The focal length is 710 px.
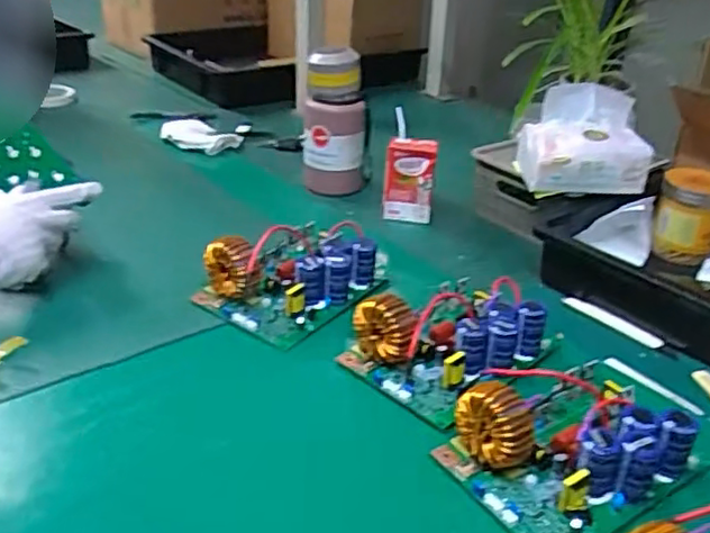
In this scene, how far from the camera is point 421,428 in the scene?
0.617 meters

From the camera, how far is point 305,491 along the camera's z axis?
584 mm

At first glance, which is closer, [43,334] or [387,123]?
[43,334]

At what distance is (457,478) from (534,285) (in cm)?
36.1

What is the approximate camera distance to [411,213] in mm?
1032

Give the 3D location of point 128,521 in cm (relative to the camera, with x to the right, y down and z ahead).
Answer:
(-17.4, 19.6, 55.4)

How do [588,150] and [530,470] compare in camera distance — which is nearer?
[530,470]

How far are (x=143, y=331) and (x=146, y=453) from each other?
16.5cm

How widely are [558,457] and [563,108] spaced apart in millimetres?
496

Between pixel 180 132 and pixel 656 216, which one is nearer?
pixel 656 216

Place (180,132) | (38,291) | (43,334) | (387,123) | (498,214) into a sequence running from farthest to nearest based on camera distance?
(387,123), (180,132), (498,214), (38,291), (43,334)

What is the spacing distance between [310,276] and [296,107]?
945 millimetres

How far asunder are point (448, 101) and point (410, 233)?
83.8 centimetres

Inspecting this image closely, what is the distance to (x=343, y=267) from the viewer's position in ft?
2.629

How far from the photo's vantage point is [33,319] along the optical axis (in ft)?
2.489

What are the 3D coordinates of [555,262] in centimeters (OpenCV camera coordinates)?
(24.8, -0.5, 86.7)

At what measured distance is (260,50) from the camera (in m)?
2.138

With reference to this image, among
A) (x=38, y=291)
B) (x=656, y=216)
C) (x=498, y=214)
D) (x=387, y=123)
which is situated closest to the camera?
(x=38, y=291)

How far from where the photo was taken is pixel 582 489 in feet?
1.742

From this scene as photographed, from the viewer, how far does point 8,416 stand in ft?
2.031

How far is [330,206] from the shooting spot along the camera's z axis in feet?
3.651

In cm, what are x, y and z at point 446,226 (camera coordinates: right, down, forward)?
(14.3, -6.2, 110.1)

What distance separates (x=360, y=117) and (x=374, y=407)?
22.24 inches
